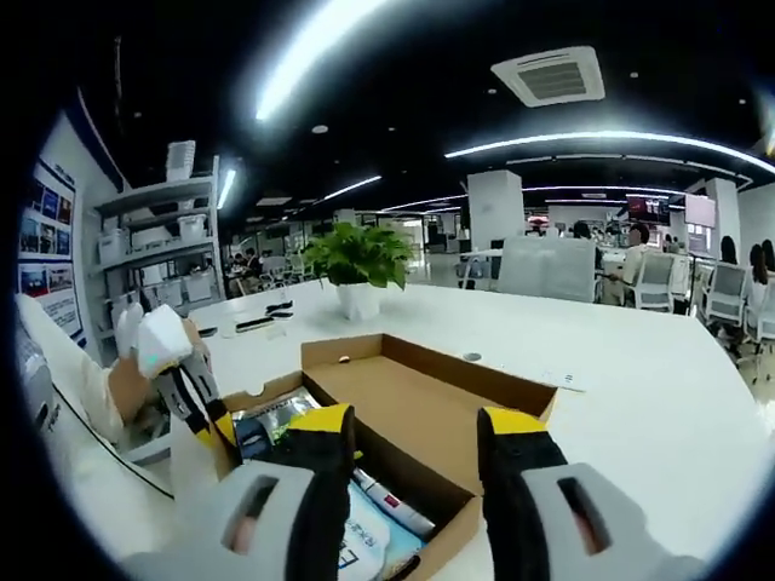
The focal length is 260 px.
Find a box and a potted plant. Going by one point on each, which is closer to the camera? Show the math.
Box: pixel (415, 396), depth ~ 29.6 cm
Potted plant: pixel (361, 259), depth ~ 77.2 cm
Comparison: 29.6 < 77.2
Closer to the camera: box
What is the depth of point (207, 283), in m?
1.74
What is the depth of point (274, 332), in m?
0.77
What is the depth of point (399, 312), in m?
0.92
